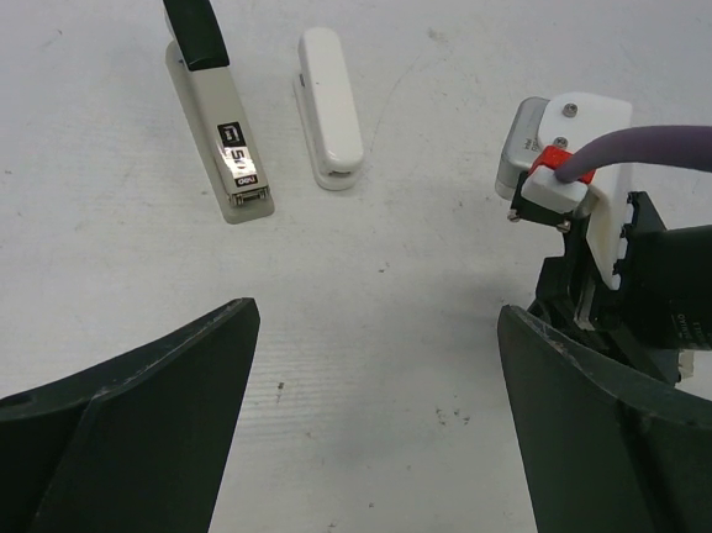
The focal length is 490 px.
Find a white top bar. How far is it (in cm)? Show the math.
Location: (331, 105)
Opposite edges: (310, 28), (343, 189)
Span in pixels = √((343 − 310)² + (189 − 28)²) = 164 px
True span ≈ 11.1 cm
Distance from the camera = focal length × true span ÷ span in pixels = 490 × 11.1 ÷ 164 = 33.2 cm
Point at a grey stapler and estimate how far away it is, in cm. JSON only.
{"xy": [216, 117], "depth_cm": 28.8}
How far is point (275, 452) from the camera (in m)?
0.26
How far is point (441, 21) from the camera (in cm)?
44.0
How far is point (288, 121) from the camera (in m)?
0.35
